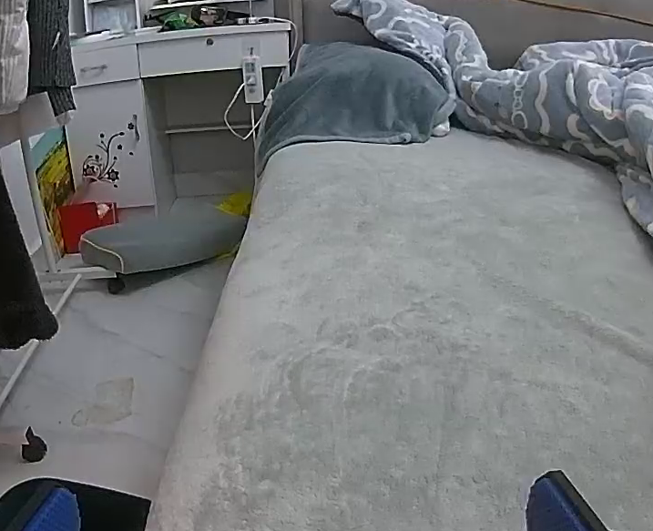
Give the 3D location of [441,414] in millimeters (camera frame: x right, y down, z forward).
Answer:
(81, 103, 375)

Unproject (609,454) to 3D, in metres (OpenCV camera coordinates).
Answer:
(0.194, 0.123, 0.330)

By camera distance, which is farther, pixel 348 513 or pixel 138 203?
pixel 138 203

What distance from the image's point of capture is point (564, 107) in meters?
1.017

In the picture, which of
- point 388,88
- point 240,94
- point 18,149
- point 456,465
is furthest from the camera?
point 240,94

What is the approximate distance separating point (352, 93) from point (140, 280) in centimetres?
79.1

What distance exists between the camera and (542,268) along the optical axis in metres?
0.590

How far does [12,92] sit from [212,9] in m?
0.936

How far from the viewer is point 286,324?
0.499 m

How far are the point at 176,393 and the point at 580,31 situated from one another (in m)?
1.769

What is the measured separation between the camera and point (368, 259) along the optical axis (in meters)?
0.614

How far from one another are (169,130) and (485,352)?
177.8 centimetres

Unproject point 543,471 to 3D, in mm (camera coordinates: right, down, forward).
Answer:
(140, 128, 321)

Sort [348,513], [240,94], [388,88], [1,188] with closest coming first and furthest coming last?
[348,513]
[1,188]
[388,88]
[240,94]

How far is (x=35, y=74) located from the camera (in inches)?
41.57

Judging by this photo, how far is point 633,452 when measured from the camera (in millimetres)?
330

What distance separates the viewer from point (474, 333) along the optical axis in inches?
18.57

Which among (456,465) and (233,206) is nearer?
(456,465)

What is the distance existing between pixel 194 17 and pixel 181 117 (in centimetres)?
38.2

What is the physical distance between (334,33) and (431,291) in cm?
141.3

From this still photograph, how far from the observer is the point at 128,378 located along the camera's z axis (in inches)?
44.58

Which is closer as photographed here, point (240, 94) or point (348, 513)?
point (348, 513)

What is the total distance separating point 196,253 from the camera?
1.583 metres
